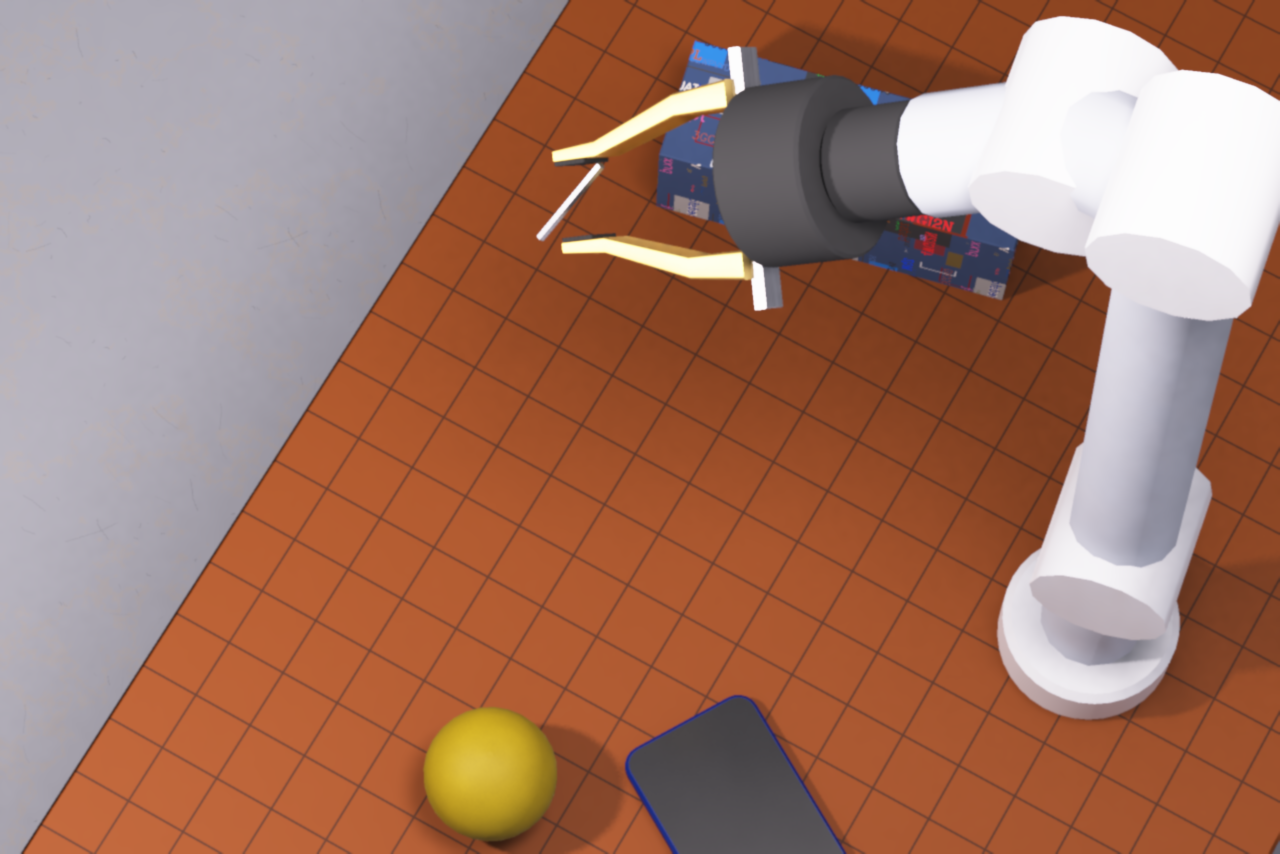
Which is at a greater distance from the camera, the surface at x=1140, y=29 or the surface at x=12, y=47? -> surface at x=12, y=47
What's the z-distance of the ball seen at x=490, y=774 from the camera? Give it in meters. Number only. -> 2.11
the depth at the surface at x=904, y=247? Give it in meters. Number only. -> 2.25
